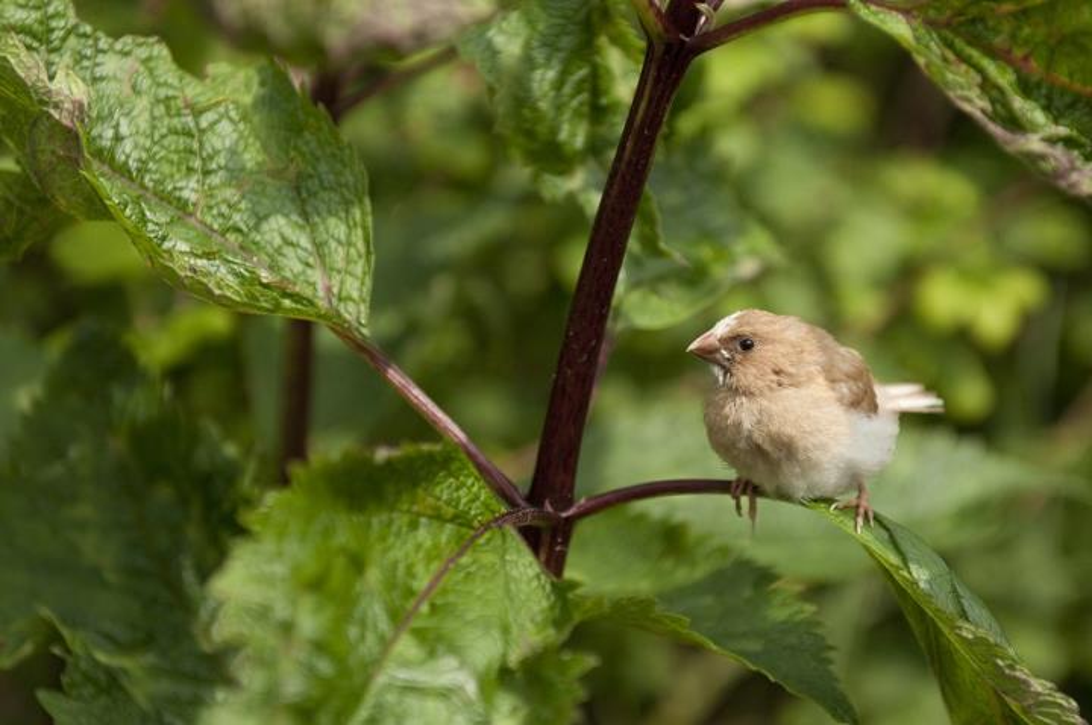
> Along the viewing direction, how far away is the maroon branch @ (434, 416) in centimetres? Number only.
60.8
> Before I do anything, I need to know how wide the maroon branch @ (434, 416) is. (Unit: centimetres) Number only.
0.6
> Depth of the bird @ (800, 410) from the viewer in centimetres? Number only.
66.4
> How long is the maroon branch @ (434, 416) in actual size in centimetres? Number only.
7.8
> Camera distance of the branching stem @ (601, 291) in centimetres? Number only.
58.9
